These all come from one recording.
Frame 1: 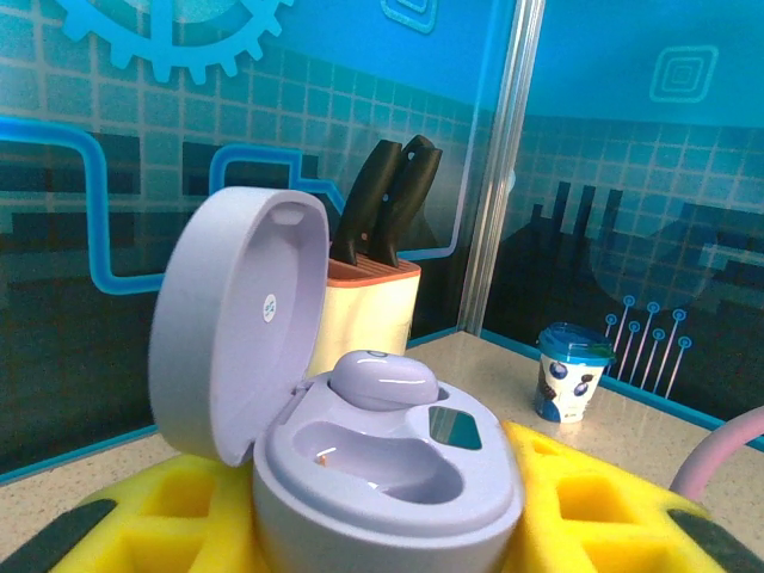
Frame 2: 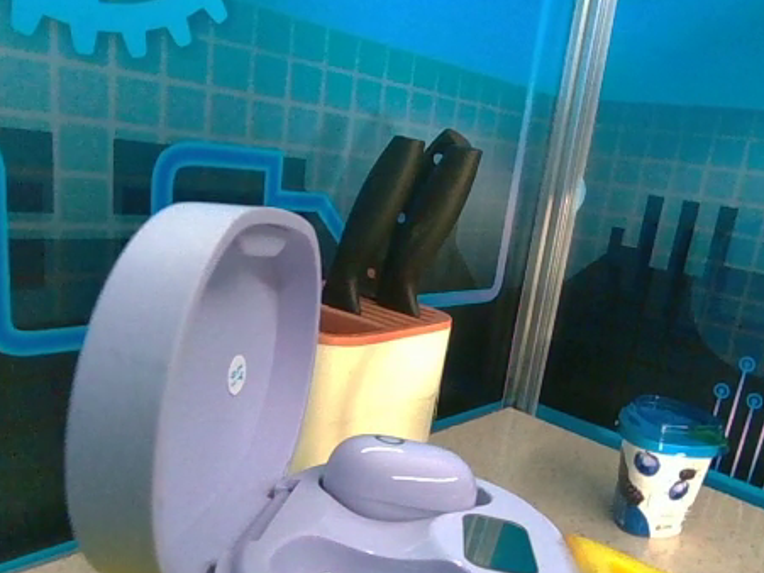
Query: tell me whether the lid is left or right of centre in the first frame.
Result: left
